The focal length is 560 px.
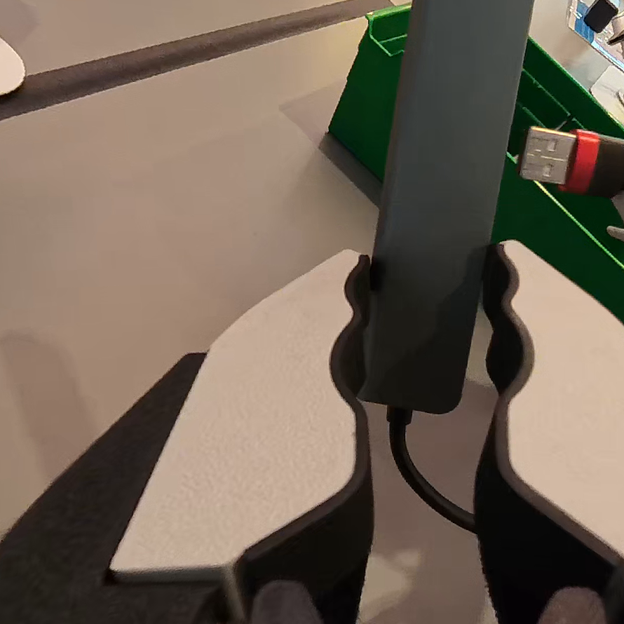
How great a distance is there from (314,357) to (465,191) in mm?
60

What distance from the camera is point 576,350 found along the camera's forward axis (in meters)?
0.088

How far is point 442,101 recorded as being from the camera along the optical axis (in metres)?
0.126

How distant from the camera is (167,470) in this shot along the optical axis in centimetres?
8.0

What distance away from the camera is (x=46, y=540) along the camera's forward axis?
0.074m

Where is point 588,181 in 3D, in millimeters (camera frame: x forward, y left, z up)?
(125, -68, 32)

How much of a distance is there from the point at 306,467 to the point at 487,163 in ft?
0.277

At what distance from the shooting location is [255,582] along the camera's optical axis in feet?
0.219

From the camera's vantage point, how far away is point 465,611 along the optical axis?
0.959 ft

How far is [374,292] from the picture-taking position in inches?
5.39

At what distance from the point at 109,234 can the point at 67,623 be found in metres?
0.294

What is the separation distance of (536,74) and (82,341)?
18.08 inches

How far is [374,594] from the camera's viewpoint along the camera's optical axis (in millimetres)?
282

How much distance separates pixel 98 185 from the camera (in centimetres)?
35.2

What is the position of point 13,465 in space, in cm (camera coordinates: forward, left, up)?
(26.3, 11.4, -6.1)

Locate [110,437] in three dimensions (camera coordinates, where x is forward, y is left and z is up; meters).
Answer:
(0.086, 0.026, -0.017)

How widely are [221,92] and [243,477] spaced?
0.407 m
